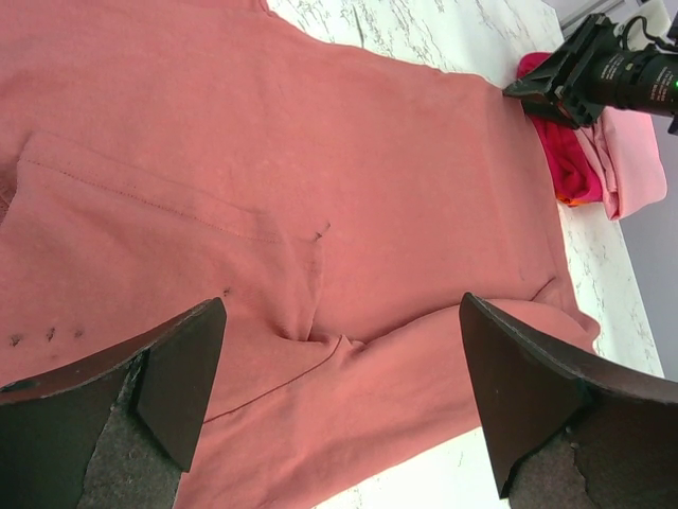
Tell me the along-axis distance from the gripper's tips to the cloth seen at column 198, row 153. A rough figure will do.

About 0.15 meters

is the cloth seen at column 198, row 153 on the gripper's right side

No

